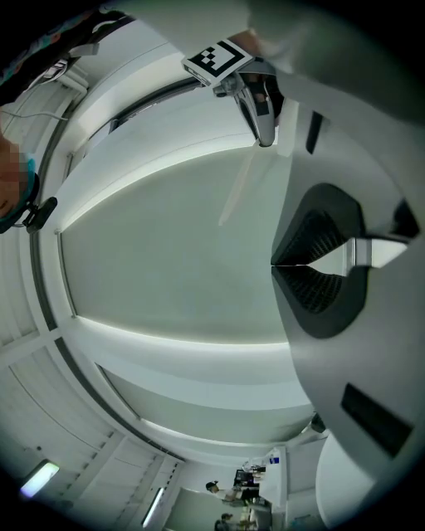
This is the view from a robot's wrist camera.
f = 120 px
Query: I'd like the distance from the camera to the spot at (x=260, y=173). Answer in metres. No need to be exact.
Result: 0.38 meters or so.
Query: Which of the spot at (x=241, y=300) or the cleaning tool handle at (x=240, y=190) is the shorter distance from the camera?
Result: The cleaning tool handle at (x=240, y=190).
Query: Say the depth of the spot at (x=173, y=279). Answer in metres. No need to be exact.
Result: 0.52 meters, roughly.
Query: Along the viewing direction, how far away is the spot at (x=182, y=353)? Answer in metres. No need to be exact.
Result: It's about 0.50 meters away.
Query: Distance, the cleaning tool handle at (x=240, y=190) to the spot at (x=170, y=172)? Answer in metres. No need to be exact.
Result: Just about 0.30 meters.
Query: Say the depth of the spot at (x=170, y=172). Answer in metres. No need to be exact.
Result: Roughly 0.44 meters from the viewpoint.
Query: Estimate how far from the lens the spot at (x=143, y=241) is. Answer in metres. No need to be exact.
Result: Somewhere near 0.52 meters.
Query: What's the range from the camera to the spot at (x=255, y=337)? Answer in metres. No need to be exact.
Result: Looks like 0.48 meters.
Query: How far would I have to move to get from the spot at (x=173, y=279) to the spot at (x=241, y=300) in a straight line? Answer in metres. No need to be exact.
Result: They're about 0.29 meters apart.
